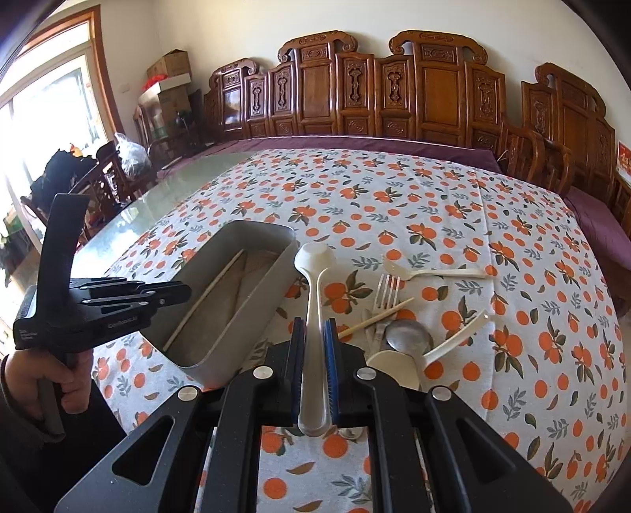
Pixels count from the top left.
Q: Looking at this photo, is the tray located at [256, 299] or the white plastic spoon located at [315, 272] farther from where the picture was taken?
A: The tray
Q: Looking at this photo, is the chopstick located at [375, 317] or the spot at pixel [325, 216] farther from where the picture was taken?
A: The spot at pixel [325, 216]
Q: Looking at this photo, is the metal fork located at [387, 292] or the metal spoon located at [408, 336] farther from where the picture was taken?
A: The metal fork
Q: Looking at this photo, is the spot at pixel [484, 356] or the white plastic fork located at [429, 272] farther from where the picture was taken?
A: The white plastic fork located at [429, 272]
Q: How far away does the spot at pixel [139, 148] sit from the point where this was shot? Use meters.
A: 1.40 meters
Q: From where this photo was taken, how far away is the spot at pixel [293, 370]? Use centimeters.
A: 8 centimeters
